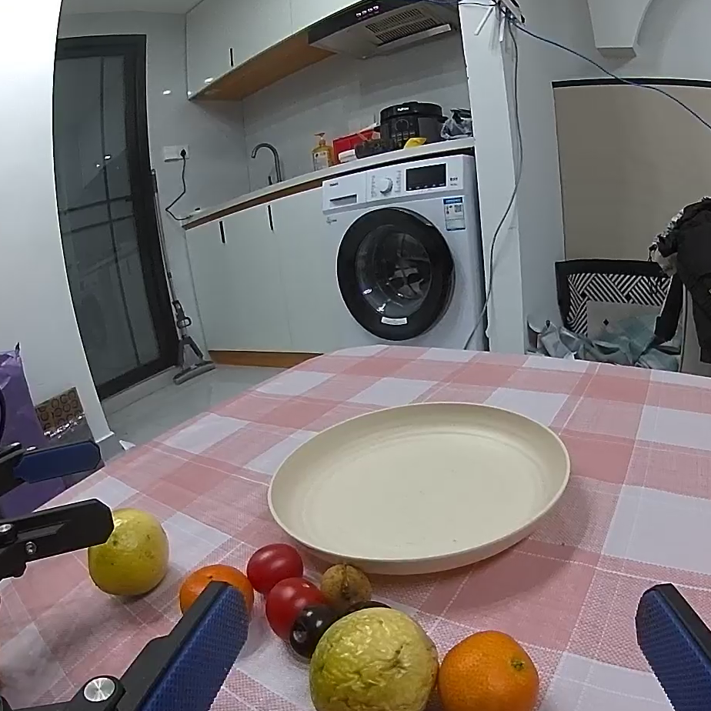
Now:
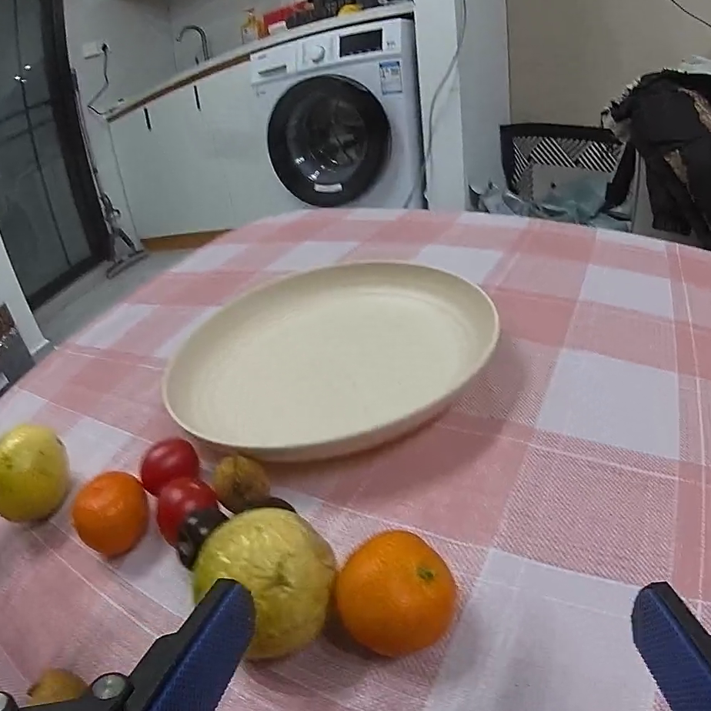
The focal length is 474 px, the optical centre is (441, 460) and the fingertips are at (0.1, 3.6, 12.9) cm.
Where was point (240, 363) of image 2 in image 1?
[335, 485]
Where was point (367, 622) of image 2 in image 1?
[467, 703]
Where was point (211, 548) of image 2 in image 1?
[335, 634]
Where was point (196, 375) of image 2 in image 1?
[296, 490]
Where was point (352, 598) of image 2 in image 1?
[455, 682]
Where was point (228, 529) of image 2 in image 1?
[351, 620]
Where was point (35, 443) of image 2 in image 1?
[142, 526]
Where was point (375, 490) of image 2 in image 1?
[464, 603]
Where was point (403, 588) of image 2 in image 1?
[500, 675]
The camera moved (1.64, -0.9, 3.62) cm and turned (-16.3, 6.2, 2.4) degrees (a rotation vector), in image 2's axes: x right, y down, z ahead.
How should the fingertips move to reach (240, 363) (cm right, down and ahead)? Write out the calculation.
Same point in image 1: (335, 485)
Lens distortion: too large to triangulate
Estimated depth ≈ 28.3 cm
Right of the camera ≈ -13.0 cm
Down from the camera ≈ -6.3 cm
From the fingertips = (right, down, depth) - fingertips = (-13.0, -6.3, 28.3) - (0.1, 3.6, 12.9) = (-13.1, -9.9, 15.4) cm
If I closed now, would that point be between the fingertips? no
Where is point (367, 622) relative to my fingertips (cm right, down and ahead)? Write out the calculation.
Same point in image 1: (467, 703)
Lens distortion: too large to triangulate
Estimated depth ≈ 13.6 cm
Right of the camera ≈ -2.2 cm
Down from the camera ≈ 4.9 cm
From the fingertips = (right, down, depth) - fingertips = (-2.2, 4.9, 13.6) - (0.1, 3.6, 12.9) = (-2.3, 1.3, 0.7) cm
If I closed now, would that point be between the fingertips? maybe
